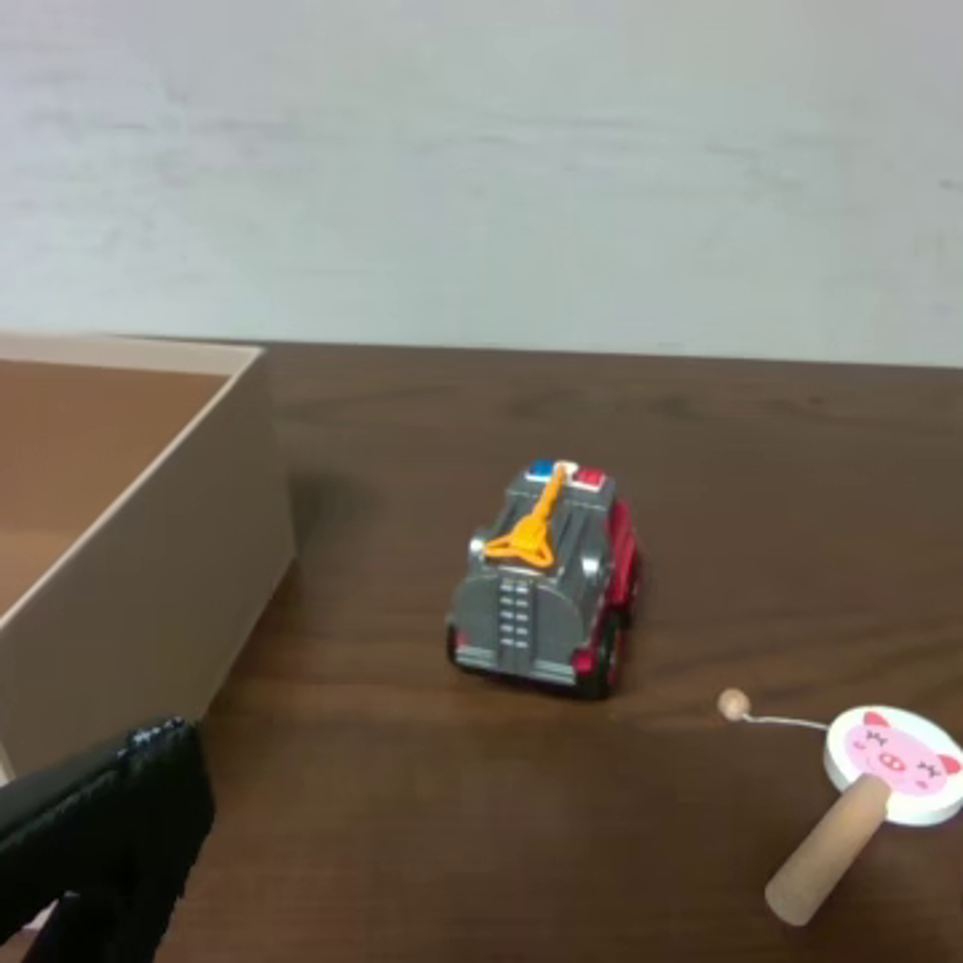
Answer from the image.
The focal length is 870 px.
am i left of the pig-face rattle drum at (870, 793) Yes
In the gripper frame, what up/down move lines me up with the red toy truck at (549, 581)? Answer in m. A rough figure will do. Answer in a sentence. The TCP, moving up or down in the gripper's own frame to center on the red toy truck at (549, 581), needs to go 0.08 metres down.
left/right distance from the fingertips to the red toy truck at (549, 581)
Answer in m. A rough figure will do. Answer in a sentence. The side-to-side move that centers the gripper on the red toy truck at (549, 581) is 0.02 metres to the left.
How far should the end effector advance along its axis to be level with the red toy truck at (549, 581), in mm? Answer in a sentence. Depth-wise, along the approach, the red toy truck at (549, 581) lies in front of the fingers by 179 millimetres.
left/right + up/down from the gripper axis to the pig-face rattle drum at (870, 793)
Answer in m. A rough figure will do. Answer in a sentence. To line the gripper up with the pig-face rattle drum at (870, 793) in its own frame, it should move 0.09 metres to the right and 0.14 metres down.
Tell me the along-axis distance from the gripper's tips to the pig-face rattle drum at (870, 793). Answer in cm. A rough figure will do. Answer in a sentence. Measured along the approach axis, the fingertips are short of the pig-face rattle drum at (870, 793) by 15 centimetres.
